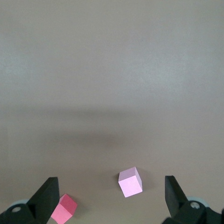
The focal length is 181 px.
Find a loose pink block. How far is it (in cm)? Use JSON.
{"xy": [130, 181], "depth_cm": 56.7}
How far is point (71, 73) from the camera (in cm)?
59.0
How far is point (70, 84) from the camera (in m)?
0.595
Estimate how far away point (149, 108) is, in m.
0.595
